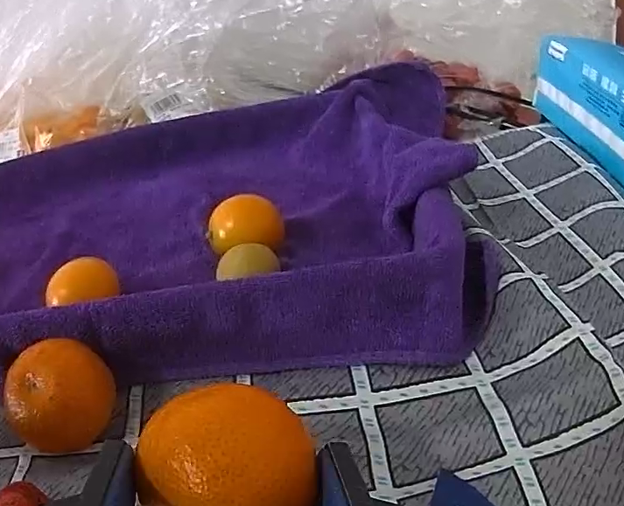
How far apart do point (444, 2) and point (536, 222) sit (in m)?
0.267

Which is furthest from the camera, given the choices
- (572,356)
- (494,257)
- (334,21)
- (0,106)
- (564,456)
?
(0,106)

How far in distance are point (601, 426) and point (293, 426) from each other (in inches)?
4.22

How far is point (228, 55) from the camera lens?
372 millimetres

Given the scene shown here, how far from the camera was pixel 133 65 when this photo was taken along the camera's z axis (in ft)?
1.275

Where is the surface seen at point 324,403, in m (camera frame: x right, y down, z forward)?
(0.005, 0.051, 0.179)

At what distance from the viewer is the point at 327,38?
0.366 meters

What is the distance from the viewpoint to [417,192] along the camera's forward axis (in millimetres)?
227

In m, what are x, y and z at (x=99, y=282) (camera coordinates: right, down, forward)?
(-0.088, 0.011, 0.213)

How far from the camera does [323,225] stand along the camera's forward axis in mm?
270

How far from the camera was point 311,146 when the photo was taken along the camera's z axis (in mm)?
340

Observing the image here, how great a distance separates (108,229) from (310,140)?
13.7 centimetres

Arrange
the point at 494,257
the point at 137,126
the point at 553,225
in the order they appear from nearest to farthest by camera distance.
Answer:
the point at 494,257 < the point at 553,225 < the point at 137,126

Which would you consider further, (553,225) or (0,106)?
(0,106)

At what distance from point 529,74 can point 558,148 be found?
16.1 centimetres

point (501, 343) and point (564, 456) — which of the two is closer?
point (564, 456)

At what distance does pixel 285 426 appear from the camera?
10.4 cm

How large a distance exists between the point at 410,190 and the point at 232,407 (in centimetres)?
15.0

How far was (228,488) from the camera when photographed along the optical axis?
0.091 meters

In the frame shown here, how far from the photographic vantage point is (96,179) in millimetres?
352

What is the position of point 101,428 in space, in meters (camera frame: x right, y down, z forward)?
(-0.071, 0.060, 0.167)

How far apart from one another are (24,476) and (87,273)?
0.295 feet

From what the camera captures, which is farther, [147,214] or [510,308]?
[147,214]
